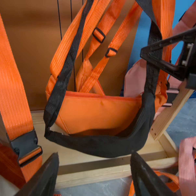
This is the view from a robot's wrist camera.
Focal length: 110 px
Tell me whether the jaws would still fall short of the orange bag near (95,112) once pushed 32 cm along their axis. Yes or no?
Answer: no
